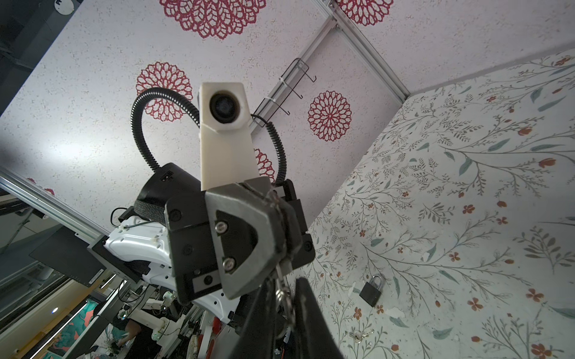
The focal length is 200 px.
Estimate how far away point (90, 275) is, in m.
0.750
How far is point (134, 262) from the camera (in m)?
0.392
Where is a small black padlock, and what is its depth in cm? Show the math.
Location: (370, 293)
Edge pixels: (366, 301), (380, 275)
Span in the image = sqrt((380 - 366)**2 + (301 - 275)**2) = 30 px
Real span ~ 5.2 cm
Depth = focal length * real span / span in the image = 200 * 5.2 / 30 = 34.7 cm
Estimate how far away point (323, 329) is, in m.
0.064
